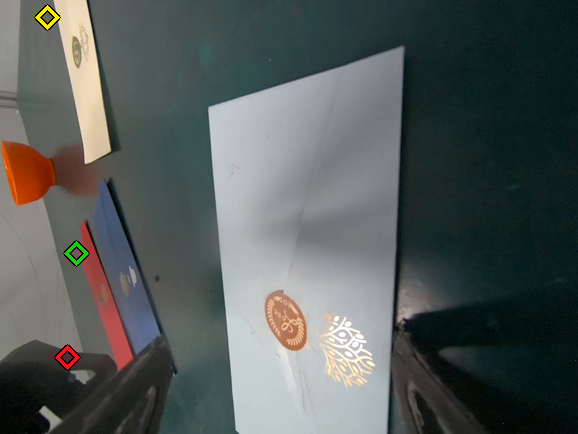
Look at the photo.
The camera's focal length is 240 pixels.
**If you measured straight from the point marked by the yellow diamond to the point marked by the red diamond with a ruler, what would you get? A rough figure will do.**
Approx. 42 cm.

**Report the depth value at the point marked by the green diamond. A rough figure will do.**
Approx. 45 cm.

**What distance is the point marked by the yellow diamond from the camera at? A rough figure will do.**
Approx. 31 cm.

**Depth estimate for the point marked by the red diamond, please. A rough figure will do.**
Approx. 19 cm.

